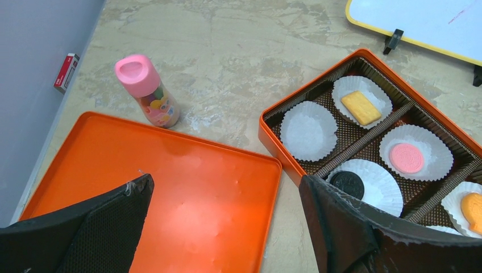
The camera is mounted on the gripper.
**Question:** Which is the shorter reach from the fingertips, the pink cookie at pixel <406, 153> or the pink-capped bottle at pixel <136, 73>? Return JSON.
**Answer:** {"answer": "pink-capped bottle"}

